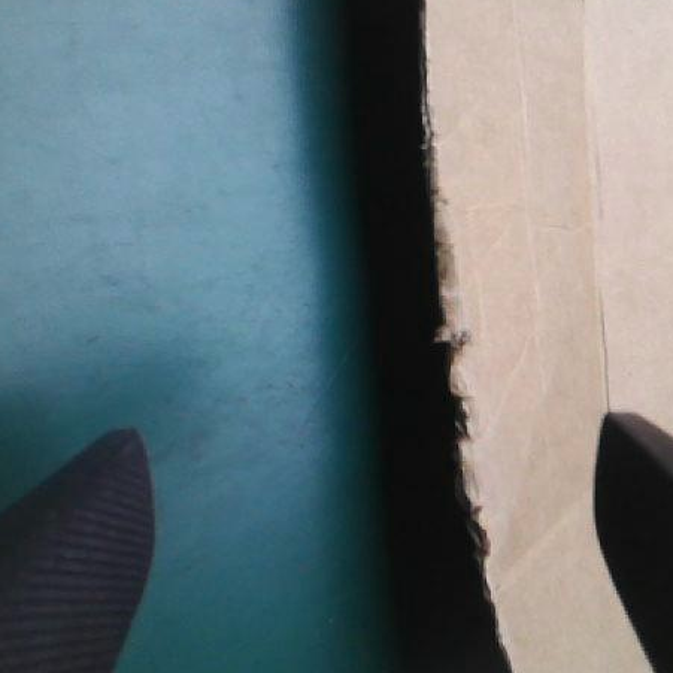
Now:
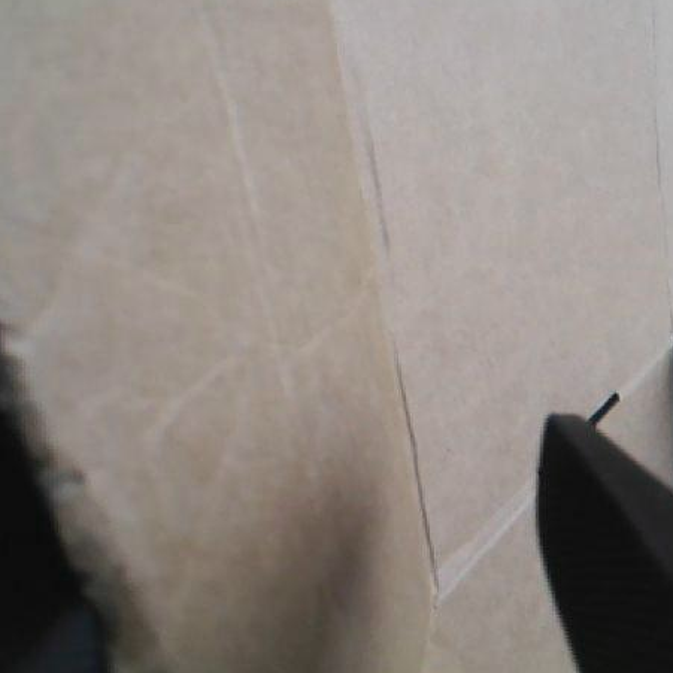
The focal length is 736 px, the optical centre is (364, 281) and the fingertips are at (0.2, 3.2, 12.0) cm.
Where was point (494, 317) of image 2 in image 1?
[671, 297]
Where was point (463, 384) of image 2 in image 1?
[644, 334]
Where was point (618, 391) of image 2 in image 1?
out of view
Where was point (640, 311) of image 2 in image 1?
out of view
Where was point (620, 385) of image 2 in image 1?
out of view
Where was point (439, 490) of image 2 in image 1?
[619, 398]
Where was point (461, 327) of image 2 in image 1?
[646, 293]
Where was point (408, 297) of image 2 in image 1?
[611, 255]
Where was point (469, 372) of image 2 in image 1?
[649, 328]
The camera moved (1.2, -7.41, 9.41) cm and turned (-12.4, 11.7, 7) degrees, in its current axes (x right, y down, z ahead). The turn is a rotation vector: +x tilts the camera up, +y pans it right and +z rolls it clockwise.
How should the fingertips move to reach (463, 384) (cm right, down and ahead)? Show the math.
In image 1: (644, 334)
Lens distortion: small
Without the rotation = (644, 334) rotated by (12.4, -11.7, -7) degrees = (479, 151)
Shift in y = 151 - 384 = -233 px
Pixels from centre = 151 - 281 = -130 px
Depth = (focal length * move down - pixels from centre * move ahead) / shift = (736 * (-7.41) - (-130) * 9.41) / (-233) = (-5453.76 - (-1223.3)) / (-233) = -4230.46 / (-233) = 18.2 cm
Right of the camera = (x - centre x) * depth / focal length = (463 - 364) * 18.2 / 736 = 2.4 cm
Down from the camera = (y - centre y) * depth / focal length = (384 - 281) * 18.2 / 736 = 2.5 cm
Offset = (right, down, depth) - fingertips = (2.4, 2.5, 18.2) - (0.2, 3.2, 12.0) = (2.2, -0.7, 6.2) cm
Between the fingers? no
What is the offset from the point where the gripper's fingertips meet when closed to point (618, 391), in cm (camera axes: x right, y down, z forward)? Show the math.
In image 1: out of view, so can't triangulate
Depth by eye: about 26.8 cm
Right of the camera = (x - centre x) * depth / focal length = (618 - 364) * 26.8 / 736 = 9.2 cm
Down from the camera = (y - centre y) * depth / focal length = (391 - 281) * 26.8 / 736 = 4.0 cm
Offset = (right, down, depth) - fingertips = (9.2, 4.0, 26.8) - (0.2, 3.2, 12.0) = (9.0, 0.8, 14.8) cm
Between the fingers? no
